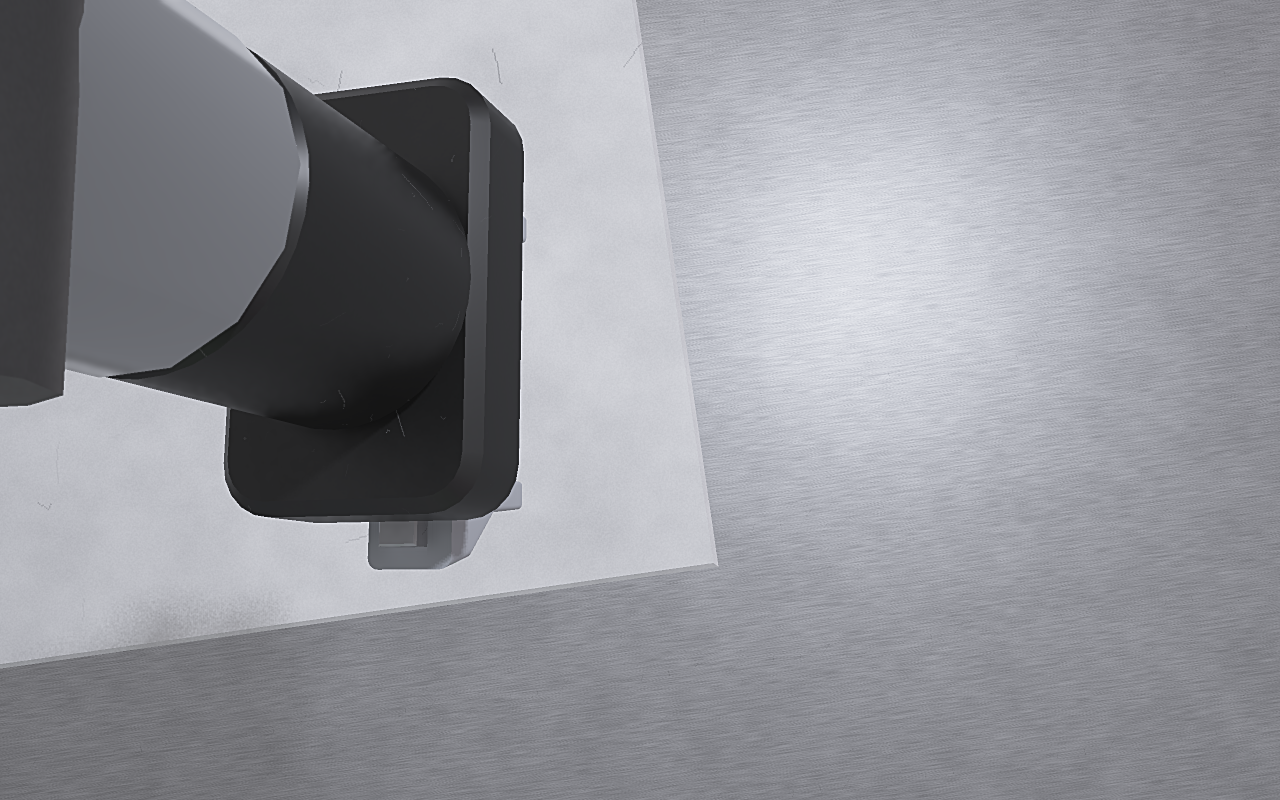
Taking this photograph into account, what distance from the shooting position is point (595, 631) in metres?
1.43

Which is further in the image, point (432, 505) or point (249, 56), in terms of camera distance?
point (432, 505)

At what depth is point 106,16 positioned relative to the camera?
151 millimetres

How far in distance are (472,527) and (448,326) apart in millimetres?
65

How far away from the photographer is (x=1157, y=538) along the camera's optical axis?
144.1 cm

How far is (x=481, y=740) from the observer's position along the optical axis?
1.42 meters

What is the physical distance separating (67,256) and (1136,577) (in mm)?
1456

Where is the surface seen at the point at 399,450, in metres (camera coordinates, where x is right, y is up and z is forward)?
(-0.047, -0.010, 0.248)

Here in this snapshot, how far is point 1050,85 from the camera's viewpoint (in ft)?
4.90

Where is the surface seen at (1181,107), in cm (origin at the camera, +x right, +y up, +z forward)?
(64.1, 34.6, 149.0)

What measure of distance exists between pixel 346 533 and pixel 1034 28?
1.24m

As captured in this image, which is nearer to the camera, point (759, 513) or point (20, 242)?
point (20, 242)

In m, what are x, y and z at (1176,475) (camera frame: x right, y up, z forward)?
(0.617, -0.087, 1.448)

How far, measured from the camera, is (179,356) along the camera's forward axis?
188mm

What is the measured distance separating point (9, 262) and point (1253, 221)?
5.164 ft

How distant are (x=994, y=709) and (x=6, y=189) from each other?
4.683ft

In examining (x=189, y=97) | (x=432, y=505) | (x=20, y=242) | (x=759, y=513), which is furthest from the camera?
(x=759, y=513)

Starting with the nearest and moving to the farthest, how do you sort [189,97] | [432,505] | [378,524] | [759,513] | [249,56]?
1. [189,97]
2. [249,56]
3. [432,505]
4. [378,524]
5. [759,513]

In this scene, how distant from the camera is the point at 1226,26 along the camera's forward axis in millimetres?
1500

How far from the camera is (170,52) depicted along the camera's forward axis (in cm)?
16.3

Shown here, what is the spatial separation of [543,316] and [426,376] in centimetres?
30.9

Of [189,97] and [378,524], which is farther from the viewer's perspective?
[378,524]

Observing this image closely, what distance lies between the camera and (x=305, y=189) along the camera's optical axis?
0.19 metres
